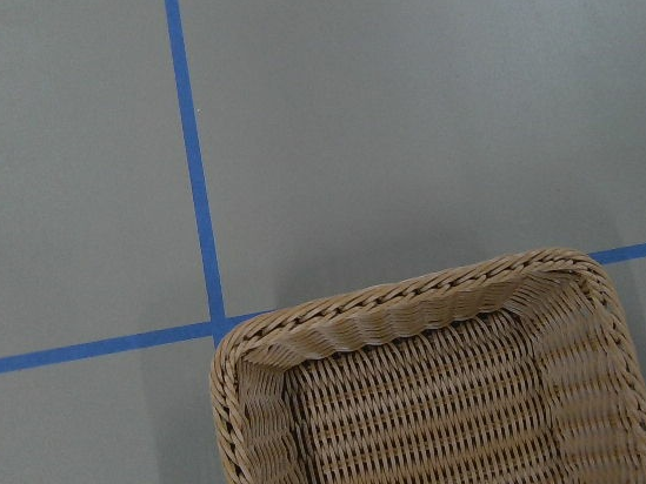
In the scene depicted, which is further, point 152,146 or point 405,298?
point 152,146

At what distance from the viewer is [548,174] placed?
0.408m

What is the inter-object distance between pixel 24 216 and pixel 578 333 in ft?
1.247

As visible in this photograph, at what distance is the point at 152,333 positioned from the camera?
0.377 m

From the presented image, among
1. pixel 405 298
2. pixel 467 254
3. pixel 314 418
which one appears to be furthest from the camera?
pixel 467 254

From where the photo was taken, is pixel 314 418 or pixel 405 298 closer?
pixel 405 298

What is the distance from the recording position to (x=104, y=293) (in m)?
0.381

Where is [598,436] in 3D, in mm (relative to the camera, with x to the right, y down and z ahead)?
(170, 121, 331)

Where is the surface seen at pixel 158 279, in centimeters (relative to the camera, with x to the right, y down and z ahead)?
(-11.4, 2.6, 38.4)

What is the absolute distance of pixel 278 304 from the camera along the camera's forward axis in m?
0.384

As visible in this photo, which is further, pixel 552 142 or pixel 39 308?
pixel 552 142

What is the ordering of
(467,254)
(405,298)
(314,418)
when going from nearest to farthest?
(405,298), (314,418), (467,254)

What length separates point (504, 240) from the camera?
1.303 ft

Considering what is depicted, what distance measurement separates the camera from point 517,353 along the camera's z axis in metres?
0.366

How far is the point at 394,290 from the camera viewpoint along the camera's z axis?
0.318 m

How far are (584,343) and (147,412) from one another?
28.5 centimetres

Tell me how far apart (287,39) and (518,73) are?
181mm

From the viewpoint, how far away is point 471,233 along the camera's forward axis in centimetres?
39.7

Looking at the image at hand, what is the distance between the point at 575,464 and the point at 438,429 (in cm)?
9.1

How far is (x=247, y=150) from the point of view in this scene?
0.404 metres

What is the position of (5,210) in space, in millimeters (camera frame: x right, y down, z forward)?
(-222, -22, 390)

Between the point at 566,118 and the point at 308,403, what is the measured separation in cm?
28.9

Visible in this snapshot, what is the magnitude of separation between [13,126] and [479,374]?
0.373 metres
